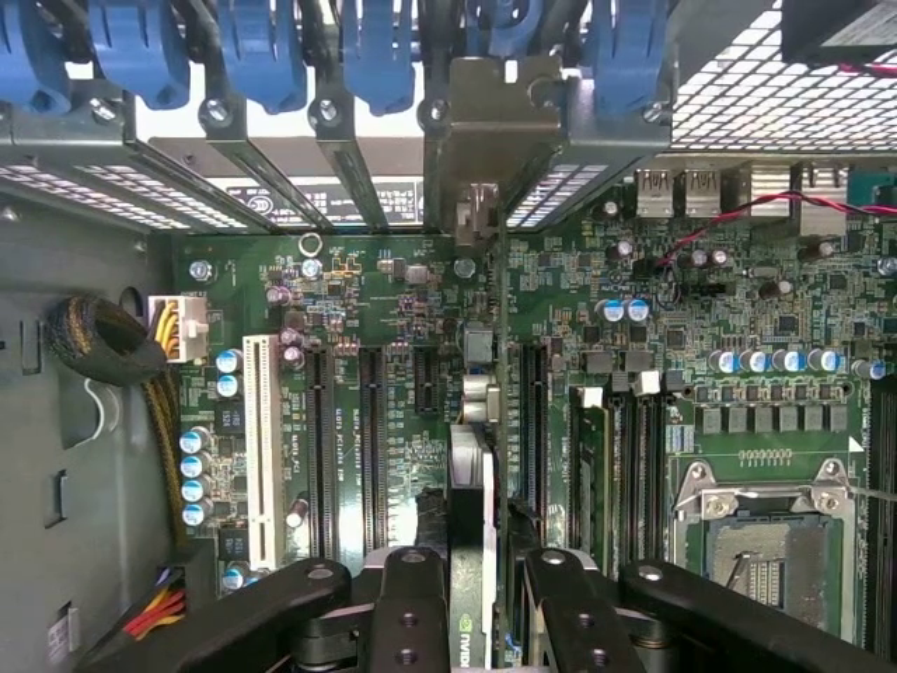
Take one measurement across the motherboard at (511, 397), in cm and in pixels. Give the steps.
Actual size ≈ 27.7 cm
Edge pixels: (180, 371), (875, 426)
Size in pixels = √((875 − 180)² + (426 − 371)²) = 697 px
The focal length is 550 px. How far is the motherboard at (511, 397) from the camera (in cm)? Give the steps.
Depth = focal length × actual size / size in pixels = 550 × 27.7 / 697 = 21.9 cm
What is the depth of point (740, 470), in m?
0.220
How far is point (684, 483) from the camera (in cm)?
21.9
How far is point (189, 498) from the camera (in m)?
0.204
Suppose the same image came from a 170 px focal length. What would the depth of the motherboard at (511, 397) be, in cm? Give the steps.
Depth = focal length × actual size / size in pixels = 170 × 27.7 / 697 = 6.8 cm
